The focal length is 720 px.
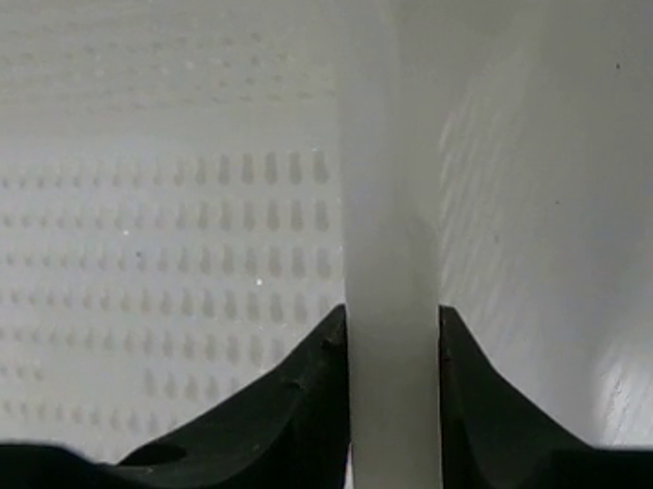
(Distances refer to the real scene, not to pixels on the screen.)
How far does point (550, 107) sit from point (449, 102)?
0.031 meters

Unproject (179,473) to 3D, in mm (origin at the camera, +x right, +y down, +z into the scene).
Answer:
(-14, 22, 71)

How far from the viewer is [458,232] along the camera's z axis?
222 mm

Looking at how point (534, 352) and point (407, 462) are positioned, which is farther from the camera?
point (534, 352)

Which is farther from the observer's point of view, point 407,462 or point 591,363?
point 591,363

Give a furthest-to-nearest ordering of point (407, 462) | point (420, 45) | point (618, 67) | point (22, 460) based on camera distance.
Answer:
1. point (420, 45)
2. point (618, 67)
3. point (407, 462)
4. point (22, 460)

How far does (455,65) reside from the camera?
0.217 meters

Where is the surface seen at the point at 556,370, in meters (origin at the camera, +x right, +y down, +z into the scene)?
(0.070, 0.038, 0.213)

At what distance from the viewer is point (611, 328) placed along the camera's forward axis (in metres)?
0.204

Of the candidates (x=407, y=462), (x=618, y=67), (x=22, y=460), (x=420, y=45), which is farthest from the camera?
(x=420, y=45)

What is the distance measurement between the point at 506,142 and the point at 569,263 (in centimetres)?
4.1

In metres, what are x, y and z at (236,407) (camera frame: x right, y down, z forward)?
(-0.011, 0.021, 0.097)

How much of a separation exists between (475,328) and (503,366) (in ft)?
0.048

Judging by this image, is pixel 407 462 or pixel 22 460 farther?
pixel 407 462

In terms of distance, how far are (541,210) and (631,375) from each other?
0.182 ft

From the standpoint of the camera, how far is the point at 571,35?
0.660 ft

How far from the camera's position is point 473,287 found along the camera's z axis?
0.729 feet

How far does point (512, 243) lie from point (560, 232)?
1.5 centimetres

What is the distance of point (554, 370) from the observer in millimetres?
213

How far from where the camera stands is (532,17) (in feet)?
0.674

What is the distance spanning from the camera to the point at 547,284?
8.32 inches

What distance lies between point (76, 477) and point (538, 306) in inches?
7.39

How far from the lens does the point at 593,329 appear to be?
20.6 cm
